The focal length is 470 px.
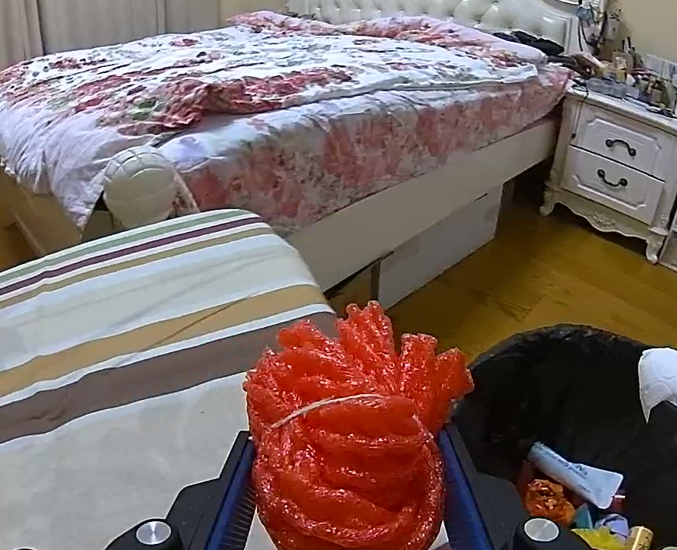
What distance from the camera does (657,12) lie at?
1395 millimetres

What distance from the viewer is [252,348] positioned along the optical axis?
0.244 metres

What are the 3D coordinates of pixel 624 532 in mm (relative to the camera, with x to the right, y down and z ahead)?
(237, 204, 286)

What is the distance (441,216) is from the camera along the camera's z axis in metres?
1.186

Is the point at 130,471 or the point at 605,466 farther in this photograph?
the point at 605,466

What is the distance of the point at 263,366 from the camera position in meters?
0.112

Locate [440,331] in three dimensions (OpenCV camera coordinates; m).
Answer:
(0.266, 0.145, 1.195)

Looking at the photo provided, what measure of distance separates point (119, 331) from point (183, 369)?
0.188 ft

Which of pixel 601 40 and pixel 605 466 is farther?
pixel 601 40

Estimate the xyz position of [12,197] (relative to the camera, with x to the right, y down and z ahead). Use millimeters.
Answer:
(-1288, -346, 1509)

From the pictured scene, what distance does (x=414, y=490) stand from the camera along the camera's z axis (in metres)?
0.090

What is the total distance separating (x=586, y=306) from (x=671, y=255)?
58.5 cm

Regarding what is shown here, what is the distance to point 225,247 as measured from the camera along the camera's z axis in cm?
33.4

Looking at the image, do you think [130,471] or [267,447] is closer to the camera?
[267,447]

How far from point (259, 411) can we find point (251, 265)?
217 mm

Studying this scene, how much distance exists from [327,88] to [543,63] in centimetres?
105.5

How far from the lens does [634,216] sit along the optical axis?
148.7 centimetres

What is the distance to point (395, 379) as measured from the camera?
0.352 ft

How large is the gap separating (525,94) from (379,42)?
0.550 meters

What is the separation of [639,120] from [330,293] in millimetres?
1282

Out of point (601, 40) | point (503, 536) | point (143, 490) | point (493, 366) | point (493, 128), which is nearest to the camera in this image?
point (503, 536)

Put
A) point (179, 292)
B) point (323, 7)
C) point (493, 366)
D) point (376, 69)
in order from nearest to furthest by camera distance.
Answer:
point (179, 292) → point (493, 366) → point (376, 69) → point (323, 7)

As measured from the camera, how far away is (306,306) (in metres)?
0.275
